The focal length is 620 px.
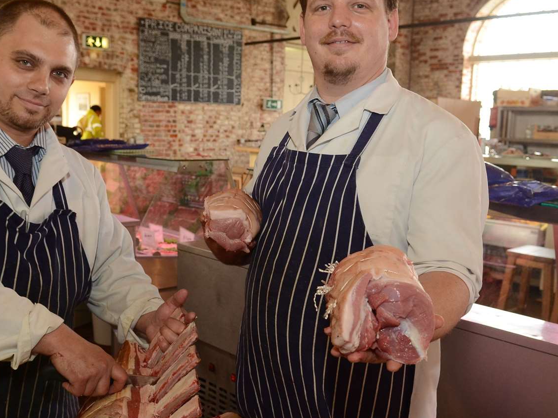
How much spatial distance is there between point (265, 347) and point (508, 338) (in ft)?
2.45

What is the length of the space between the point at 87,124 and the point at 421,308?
846cm

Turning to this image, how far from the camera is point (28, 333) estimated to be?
4.65 ft

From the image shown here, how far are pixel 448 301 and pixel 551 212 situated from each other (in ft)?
4.76

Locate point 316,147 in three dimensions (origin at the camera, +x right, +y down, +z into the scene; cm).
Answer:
(11, -18, 180)

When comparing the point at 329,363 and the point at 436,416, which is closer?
the point at 329,363

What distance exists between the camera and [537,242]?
4.01m

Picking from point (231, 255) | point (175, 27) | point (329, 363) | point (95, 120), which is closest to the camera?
point (329, 363)

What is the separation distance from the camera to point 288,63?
1268cm

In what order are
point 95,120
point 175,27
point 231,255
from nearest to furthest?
point 231,255 < point 95,120 < point 175,27

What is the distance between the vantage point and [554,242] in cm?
310

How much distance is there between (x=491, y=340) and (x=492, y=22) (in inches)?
499

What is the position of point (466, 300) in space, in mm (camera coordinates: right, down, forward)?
(403, 199, 1380)

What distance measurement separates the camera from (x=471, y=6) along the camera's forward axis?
43.4 ft

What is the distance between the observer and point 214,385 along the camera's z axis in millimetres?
2656

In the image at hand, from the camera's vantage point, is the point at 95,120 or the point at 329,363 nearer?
the point at 329,363

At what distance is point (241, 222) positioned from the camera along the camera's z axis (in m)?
1.76

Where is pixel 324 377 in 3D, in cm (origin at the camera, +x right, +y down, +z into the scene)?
(12, 44, 165)

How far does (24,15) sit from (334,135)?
946mm

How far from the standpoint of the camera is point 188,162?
12.6 ft

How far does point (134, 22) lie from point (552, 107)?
694cm

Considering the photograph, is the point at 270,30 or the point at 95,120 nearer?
the point at 95,120

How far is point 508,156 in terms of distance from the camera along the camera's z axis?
29.6ft
